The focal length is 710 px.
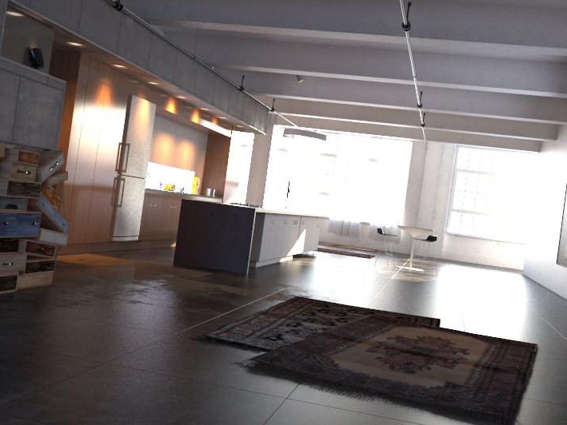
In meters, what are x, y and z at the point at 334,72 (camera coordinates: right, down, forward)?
(0.90, -2.47, 12.41)

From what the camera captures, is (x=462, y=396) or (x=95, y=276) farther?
(x=95, y=276)

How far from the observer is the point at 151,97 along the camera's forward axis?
1159cm

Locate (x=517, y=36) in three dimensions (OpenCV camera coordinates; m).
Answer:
(2.98, -2.24, 8.99)

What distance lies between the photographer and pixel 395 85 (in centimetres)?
1507

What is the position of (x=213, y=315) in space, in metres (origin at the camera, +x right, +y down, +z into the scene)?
(-0.62, 0.92, 6.36)

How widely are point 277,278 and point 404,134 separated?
11.5m

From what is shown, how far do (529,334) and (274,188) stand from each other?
1698 centimetres

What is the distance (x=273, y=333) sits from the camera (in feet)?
18.8

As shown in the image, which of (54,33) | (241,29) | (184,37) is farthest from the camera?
(184,37)

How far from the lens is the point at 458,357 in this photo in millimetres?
5708

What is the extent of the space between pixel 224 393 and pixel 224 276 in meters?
5.79

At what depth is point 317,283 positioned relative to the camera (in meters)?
10.2

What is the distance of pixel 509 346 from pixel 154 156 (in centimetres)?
847

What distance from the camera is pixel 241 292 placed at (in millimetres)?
8129

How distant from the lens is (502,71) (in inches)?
465

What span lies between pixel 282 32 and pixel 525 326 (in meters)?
5.05

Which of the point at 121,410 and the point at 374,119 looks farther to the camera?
the point at 374,119

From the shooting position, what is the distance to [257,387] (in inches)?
161

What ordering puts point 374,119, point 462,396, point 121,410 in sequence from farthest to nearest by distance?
point 374,119 → point 462,396 → point 121,410

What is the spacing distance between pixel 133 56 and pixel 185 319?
16.2 ft

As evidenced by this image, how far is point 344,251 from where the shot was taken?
1991cm

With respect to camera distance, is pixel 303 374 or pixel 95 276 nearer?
pixel 303 374
